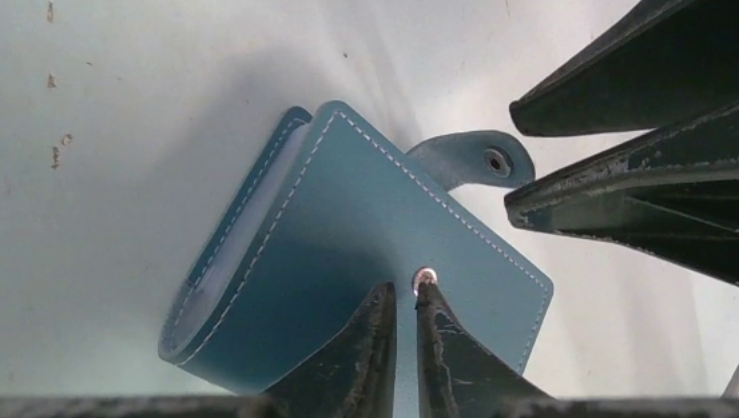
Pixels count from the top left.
Along the viewing direction, how far away is the surface at (468, 301)? 16.5 cm
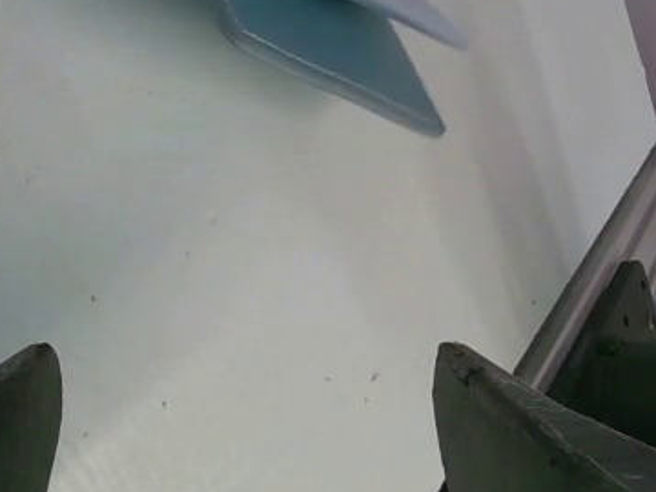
Along the viewing direction, how far away is the surface at (92, 6)? 19.3 cm
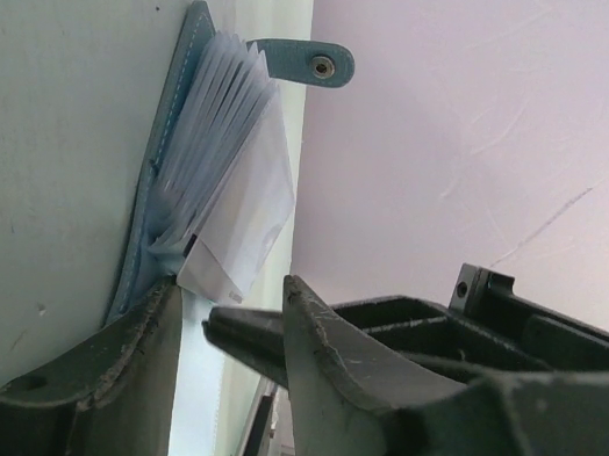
Along the viewing direction, how far away is the surface at (217, 111)? 14.9 cm
